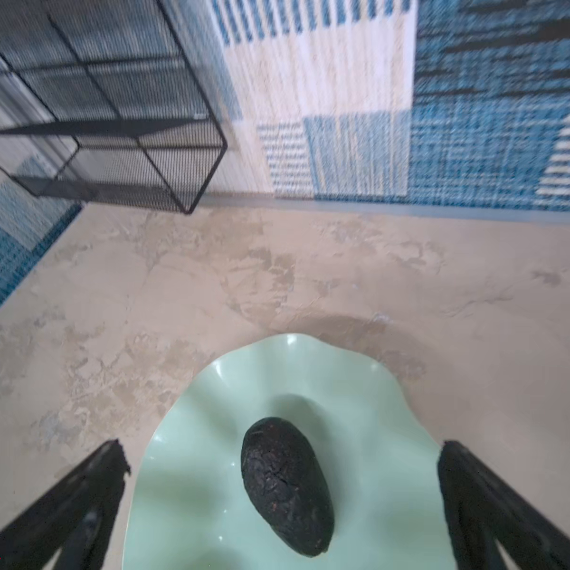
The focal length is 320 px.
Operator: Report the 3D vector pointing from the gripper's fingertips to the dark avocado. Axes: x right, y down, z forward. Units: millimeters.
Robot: (3, 84, 133)
